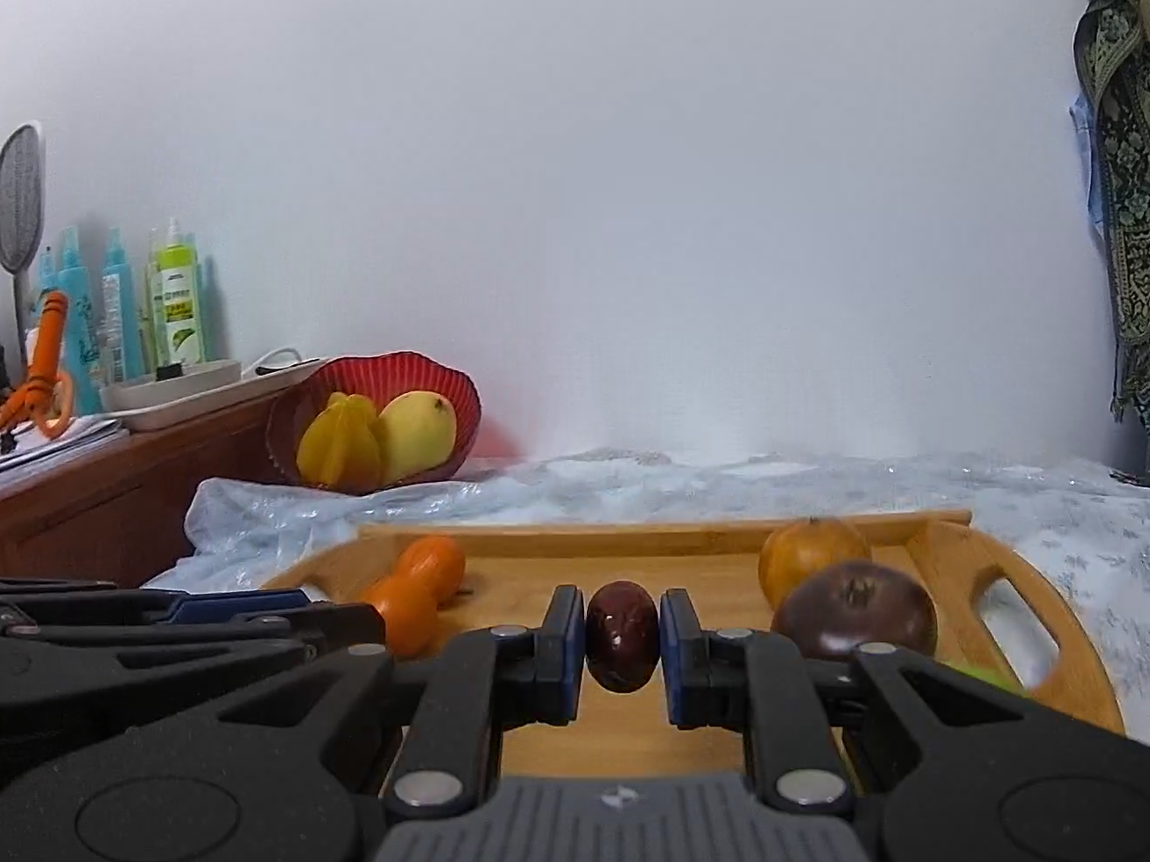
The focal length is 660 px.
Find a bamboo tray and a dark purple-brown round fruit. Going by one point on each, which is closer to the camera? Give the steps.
Bamboo tray: at (515, 566), depth ~ 37.5 cm
Dark purple-brown round fruit: at (622, 621), depth ~ 13.0 cm
Comparison: 13.0 < 37.5
Answer: dark purple-brown round fruit
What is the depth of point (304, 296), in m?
0.755
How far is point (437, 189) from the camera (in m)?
0.691
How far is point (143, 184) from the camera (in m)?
0.757
